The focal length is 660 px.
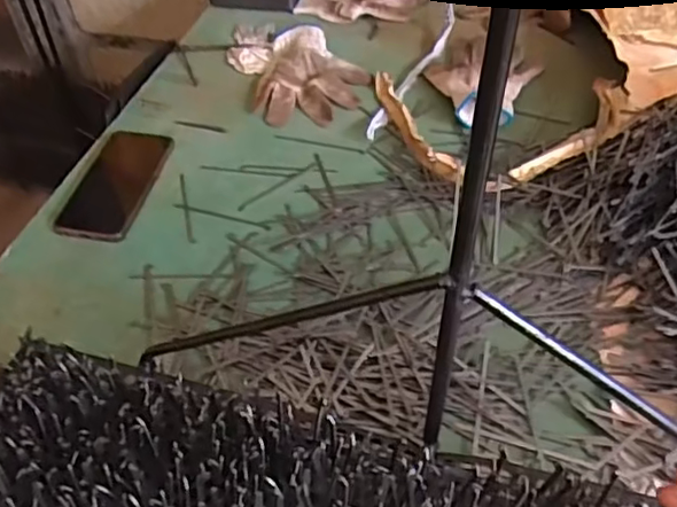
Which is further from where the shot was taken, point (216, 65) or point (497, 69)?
point (216, 65)

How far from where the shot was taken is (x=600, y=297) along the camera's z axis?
24.26 inches

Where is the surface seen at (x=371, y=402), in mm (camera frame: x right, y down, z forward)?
(26, 120, 534)

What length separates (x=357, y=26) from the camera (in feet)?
3.095

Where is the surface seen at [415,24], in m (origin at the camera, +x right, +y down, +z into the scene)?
(0.111, -0.327, 0.948)

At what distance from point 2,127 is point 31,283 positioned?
43.56 inches

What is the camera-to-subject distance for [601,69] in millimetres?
875

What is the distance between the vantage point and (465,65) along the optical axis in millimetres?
852

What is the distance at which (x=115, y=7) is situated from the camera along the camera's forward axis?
1403mm

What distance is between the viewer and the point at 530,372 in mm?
558

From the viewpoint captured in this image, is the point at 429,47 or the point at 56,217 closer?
the point at 56,217

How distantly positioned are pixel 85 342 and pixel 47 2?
113.1 centimetres

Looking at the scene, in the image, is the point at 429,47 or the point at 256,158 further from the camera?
the point at 429,47

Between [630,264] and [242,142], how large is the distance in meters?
0.446

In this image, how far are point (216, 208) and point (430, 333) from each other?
0.897 ft

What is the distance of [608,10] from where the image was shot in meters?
0.857

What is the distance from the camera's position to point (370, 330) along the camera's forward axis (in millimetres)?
584

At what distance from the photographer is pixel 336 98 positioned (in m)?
0.827

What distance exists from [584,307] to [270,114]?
43.8 centimetres

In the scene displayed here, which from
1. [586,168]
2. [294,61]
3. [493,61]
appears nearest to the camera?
[493,61]

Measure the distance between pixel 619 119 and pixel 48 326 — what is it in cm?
62.9

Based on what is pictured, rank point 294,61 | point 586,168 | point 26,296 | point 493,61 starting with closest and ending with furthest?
point 493,61 < point 26,296 < point 586,168 < point 294,61

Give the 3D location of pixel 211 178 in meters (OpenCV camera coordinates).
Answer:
(-0.143, -0.085, 0.748)
